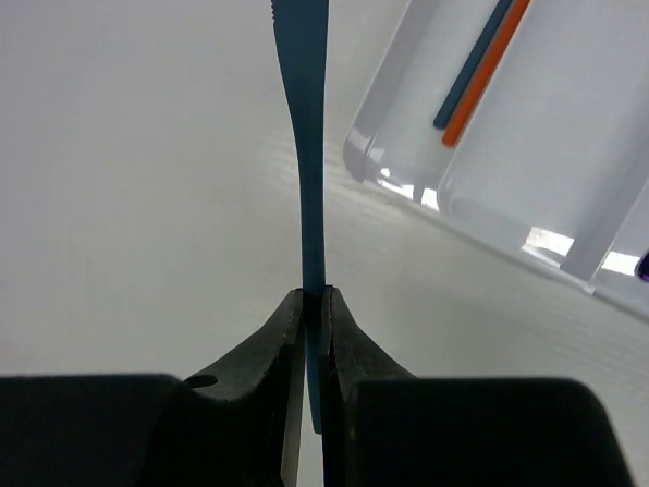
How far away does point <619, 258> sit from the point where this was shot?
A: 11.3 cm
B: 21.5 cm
B
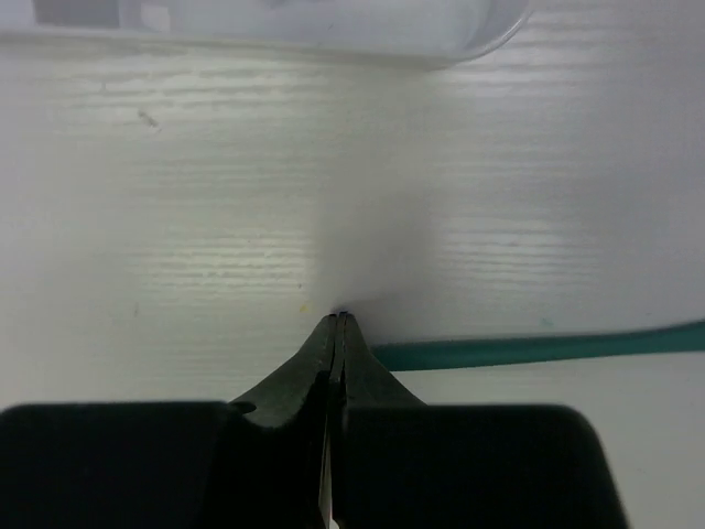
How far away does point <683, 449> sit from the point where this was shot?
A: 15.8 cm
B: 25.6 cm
A
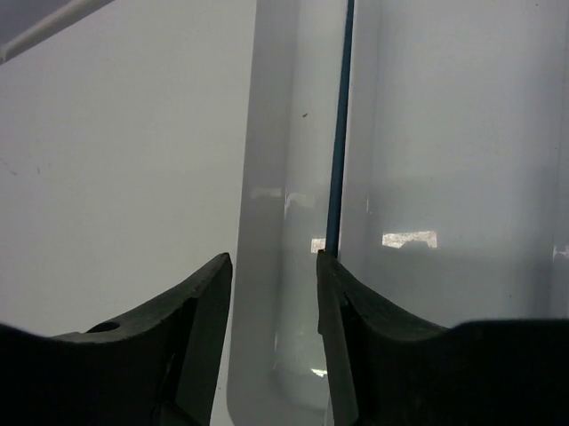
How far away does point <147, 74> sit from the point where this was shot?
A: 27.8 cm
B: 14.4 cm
A
